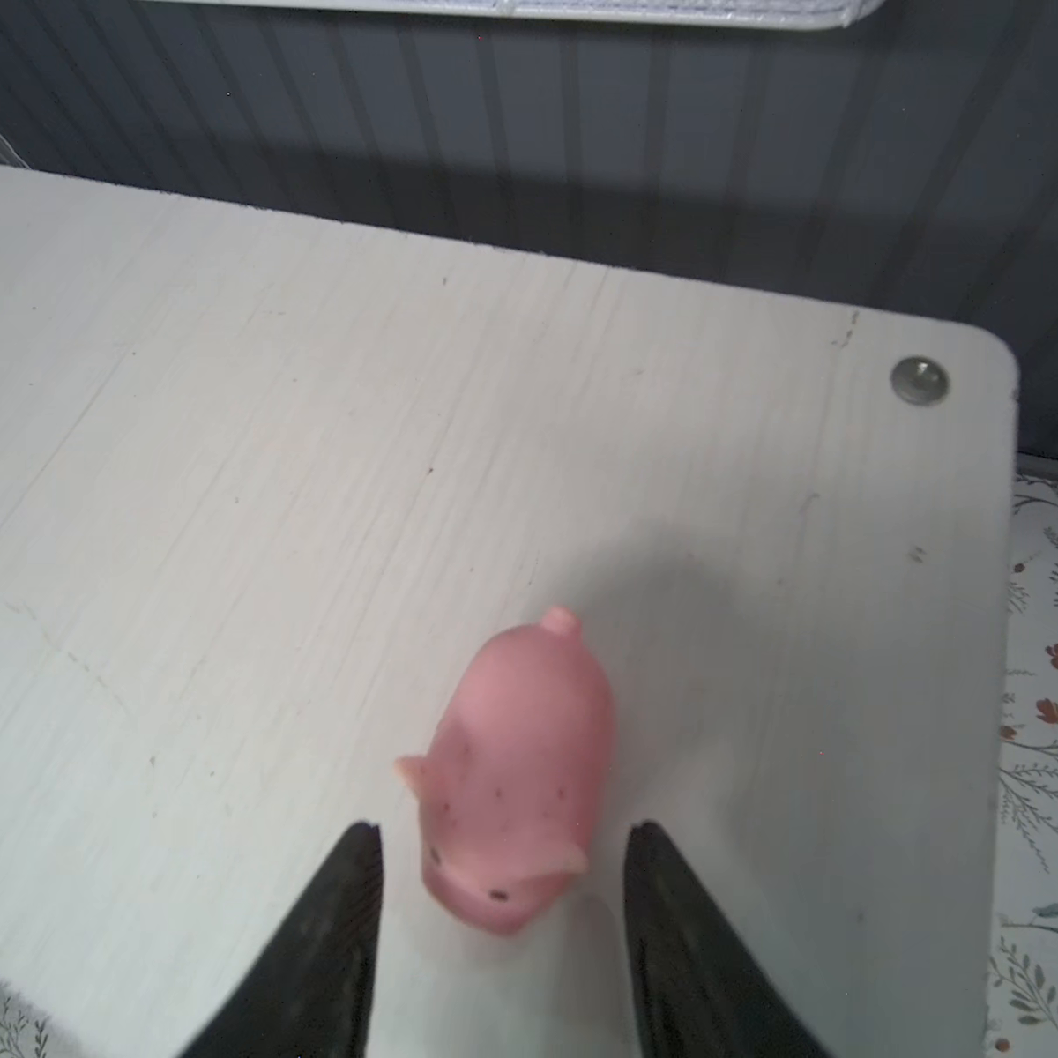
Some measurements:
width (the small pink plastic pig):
29 millimetres
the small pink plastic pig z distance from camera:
93 millimetres
